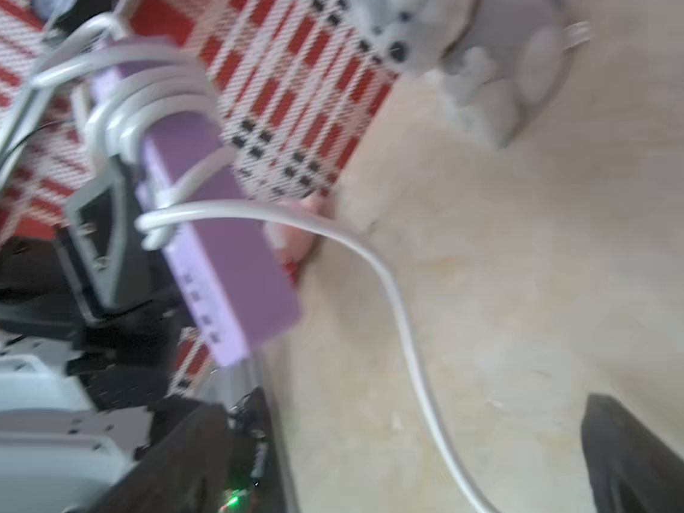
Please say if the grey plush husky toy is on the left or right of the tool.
right
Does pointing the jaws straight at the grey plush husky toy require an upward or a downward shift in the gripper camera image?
up
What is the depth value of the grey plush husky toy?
14.1 inches
